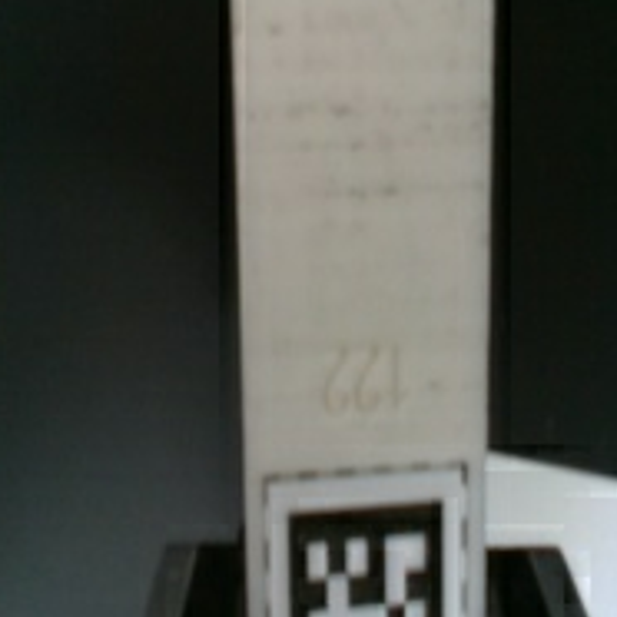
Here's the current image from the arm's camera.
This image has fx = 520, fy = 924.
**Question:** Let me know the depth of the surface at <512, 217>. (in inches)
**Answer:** 4.6 inches

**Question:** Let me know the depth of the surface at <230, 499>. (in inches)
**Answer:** 4.7 inches

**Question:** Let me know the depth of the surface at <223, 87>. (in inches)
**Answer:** 4.2 inches

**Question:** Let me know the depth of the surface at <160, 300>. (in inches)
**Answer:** 4.4 inches

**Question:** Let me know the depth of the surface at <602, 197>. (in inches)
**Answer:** 4.7 inches

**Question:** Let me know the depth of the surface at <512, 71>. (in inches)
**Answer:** 4.4 inches

